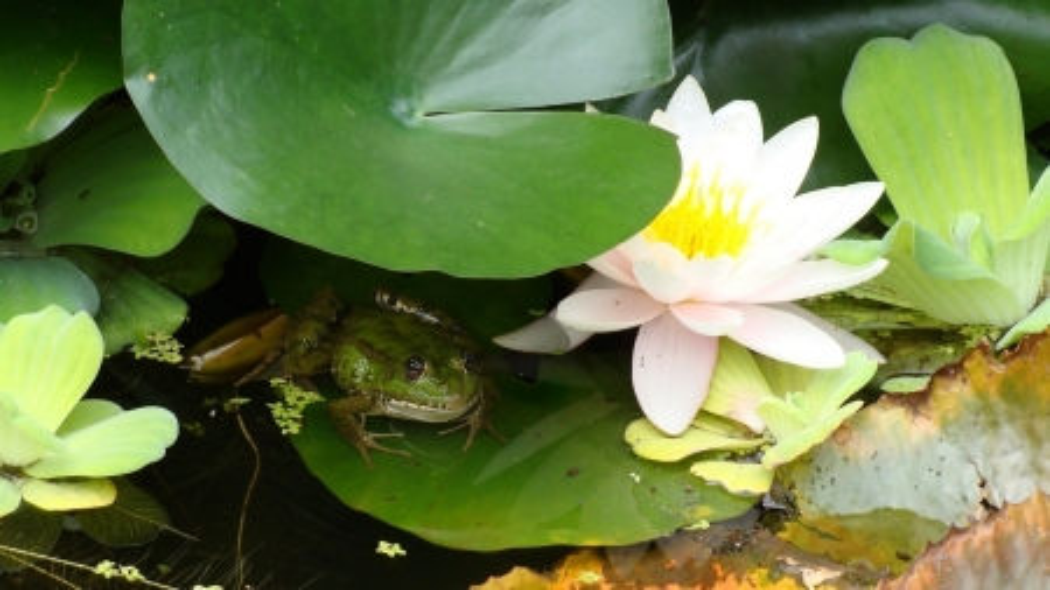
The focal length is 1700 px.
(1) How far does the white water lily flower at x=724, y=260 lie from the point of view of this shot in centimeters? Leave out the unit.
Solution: 48.0
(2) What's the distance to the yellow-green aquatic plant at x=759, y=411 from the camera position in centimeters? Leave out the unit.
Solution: 47.7
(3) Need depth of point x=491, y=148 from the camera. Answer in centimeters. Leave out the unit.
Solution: 46.2
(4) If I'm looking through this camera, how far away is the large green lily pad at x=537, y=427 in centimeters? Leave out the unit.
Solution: 50.8
